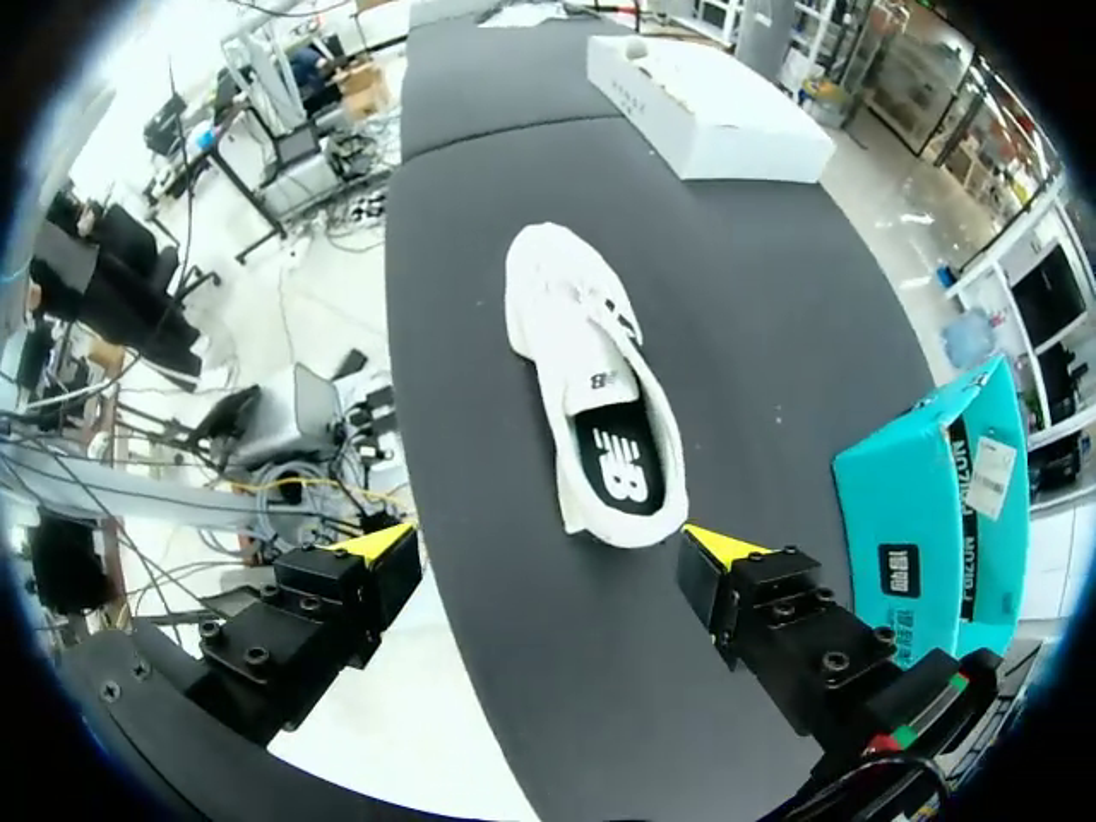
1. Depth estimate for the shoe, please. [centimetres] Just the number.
23
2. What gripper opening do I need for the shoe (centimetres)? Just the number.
7
